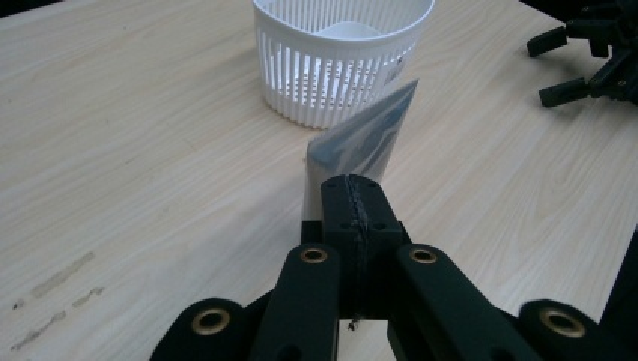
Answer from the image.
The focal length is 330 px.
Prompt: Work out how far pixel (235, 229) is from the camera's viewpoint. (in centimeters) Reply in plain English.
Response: 24.7 centimeters.

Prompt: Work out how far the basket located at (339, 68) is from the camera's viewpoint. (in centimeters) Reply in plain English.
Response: 24.5 centimeters.

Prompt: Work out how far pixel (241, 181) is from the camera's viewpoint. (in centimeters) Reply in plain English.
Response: 27.0 centimeters.

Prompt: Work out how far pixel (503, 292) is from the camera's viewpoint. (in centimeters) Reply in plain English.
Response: 24.3 centimeters.

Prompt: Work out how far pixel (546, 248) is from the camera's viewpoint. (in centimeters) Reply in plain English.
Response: 26.7 centimeters.

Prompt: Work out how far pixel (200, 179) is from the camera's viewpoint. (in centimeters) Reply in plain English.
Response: 26.6 centimeters.

